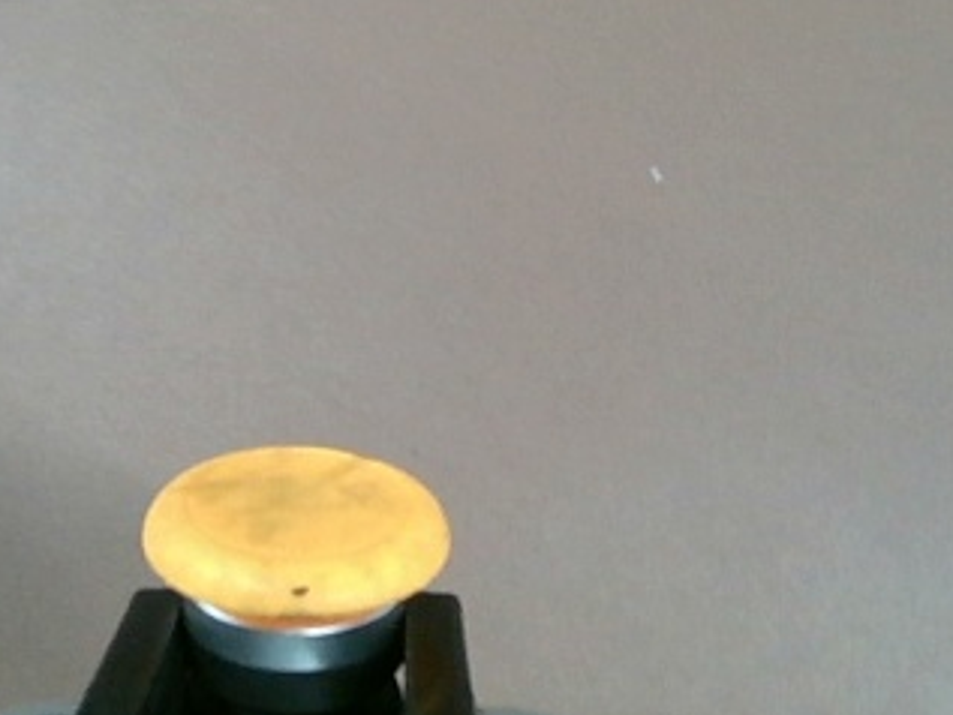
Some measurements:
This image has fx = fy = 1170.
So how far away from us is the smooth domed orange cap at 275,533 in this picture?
The smooth domed orange cap at 275,533 sits about 14.8 centimeters away.
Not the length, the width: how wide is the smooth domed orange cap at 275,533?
Around 3.9 centimeters, I'd say.
